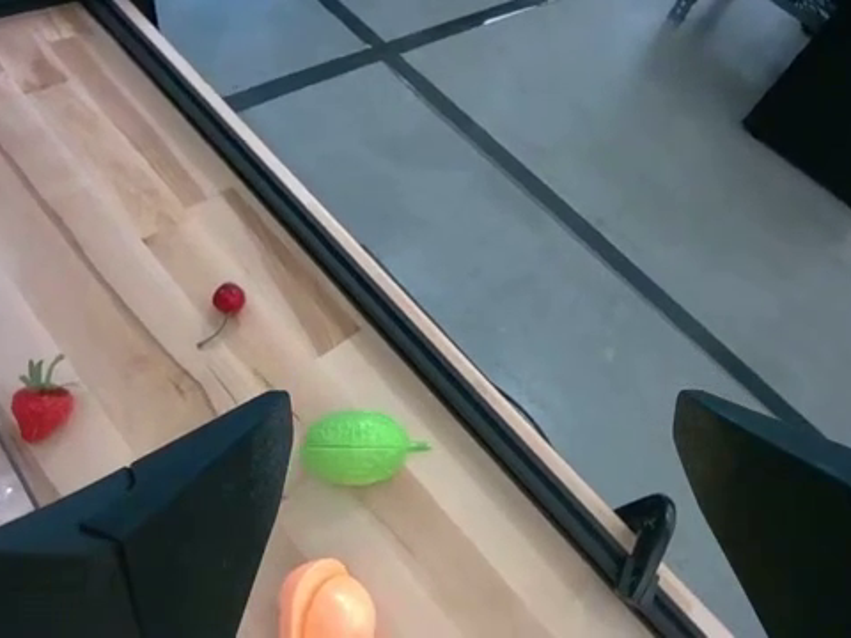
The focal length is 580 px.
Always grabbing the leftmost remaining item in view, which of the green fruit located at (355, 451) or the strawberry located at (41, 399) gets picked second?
the green fruit
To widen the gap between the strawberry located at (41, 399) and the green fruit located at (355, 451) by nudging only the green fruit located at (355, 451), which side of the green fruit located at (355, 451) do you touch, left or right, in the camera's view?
left
